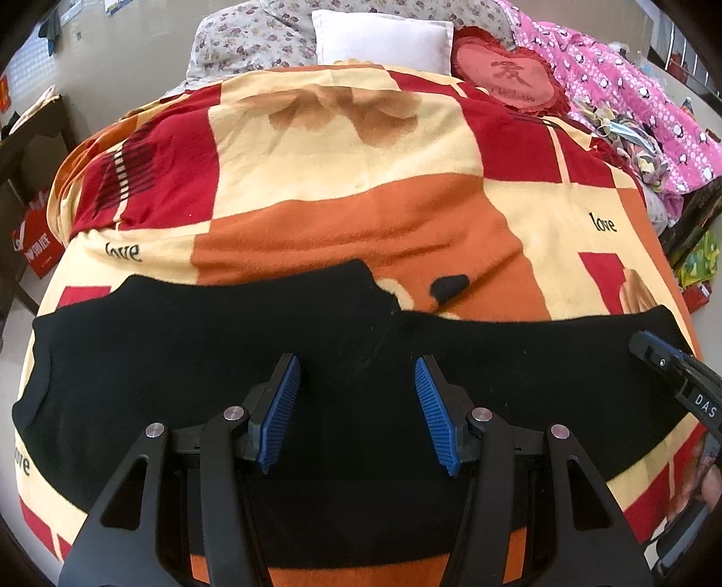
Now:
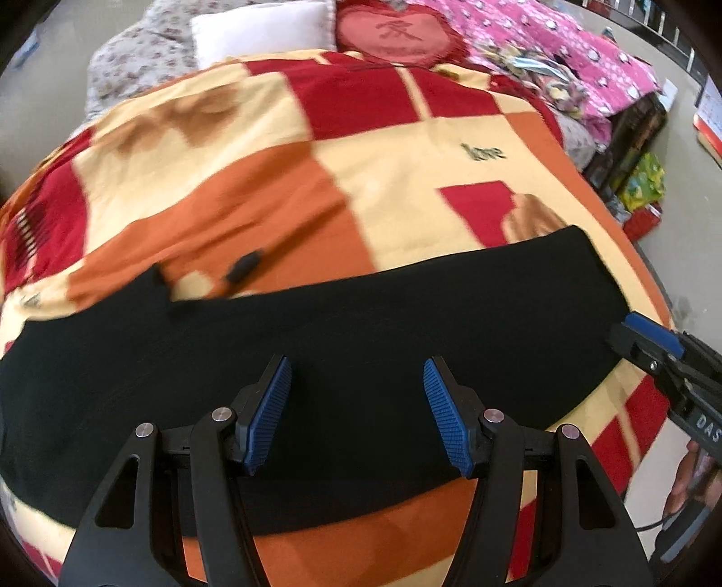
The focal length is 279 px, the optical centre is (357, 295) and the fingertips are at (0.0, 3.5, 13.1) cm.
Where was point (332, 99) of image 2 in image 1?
[498, 141]
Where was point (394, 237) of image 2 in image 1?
[555, 290]
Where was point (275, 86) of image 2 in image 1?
[452, 111]
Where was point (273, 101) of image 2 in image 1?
[450, 126]
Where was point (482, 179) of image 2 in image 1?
[604, 249]
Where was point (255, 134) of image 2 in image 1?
[434, 154]
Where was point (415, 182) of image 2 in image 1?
[563, 241]
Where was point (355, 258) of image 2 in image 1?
[536, 303]
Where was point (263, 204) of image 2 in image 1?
[450, 229]
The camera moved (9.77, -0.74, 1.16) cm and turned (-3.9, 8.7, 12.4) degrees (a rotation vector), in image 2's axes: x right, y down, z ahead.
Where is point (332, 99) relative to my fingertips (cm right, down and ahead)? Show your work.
In image 1: (498, 141)
Lens distortion: too large to triangulate
Depth by eye: about 22.2 cm
Right of the camera: about -2.4 cm
Down from the camera: about -19.2 cm
From the fingertips = (right, down, depth) - fingertips = (-2.4, -19.2, 22.2) - (0.0, 3.5, 13.1) = (-2.4, -22.7, 9.1) cm
Between the fingers? no
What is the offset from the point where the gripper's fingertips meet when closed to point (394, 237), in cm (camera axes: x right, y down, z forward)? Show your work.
In image 1: (555, 290)
Lens distortion: too large to triangulate
Depth by eye: about 18.6 cm
Right of the camera = (x - centre x) * depth / focal length = (394 - 357) * 18.6 / 279 = 2.5 cm
Down from the camera = (y - centre y) * depth / focal length = (237 - 295) * 18.6 / 279 = -3.9 cm
From the fingertips = (right, down, depth) - fingertips = (2.5, -3.9, 18.6) - (0.0, 3.5, 13.1) = (2.5, -7.4, 5.5) cm
Between the fingers? no
